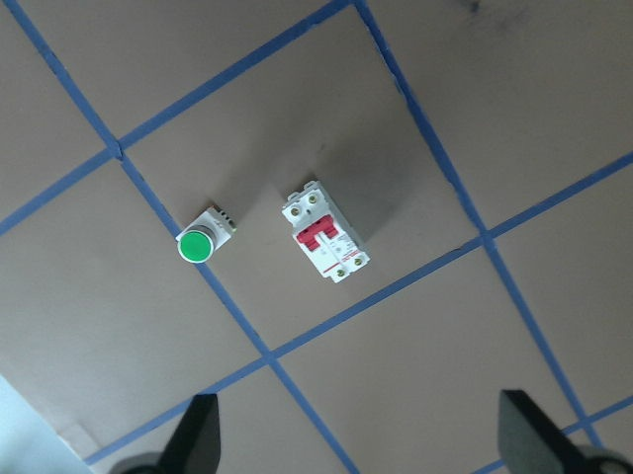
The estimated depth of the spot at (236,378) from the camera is 43.2 cm.
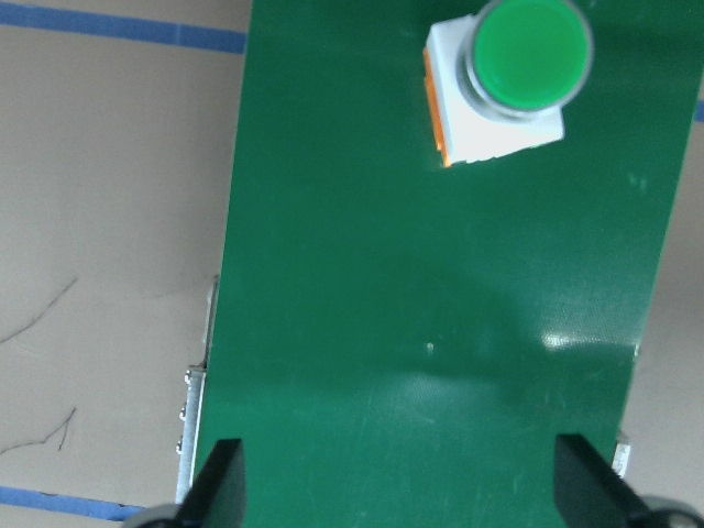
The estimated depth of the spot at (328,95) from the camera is 16.5 cm.
